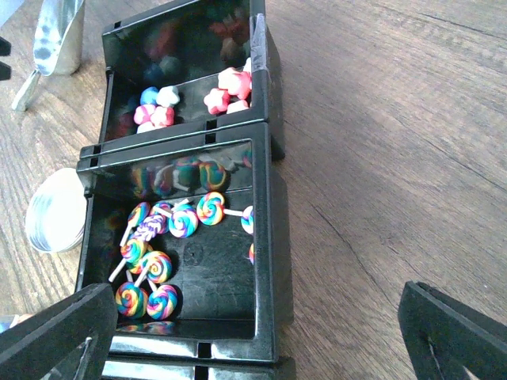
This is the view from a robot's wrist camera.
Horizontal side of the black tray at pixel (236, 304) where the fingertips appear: right
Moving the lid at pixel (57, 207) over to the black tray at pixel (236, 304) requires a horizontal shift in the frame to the right.
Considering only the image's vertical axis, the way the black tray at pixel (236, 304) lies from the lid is down.
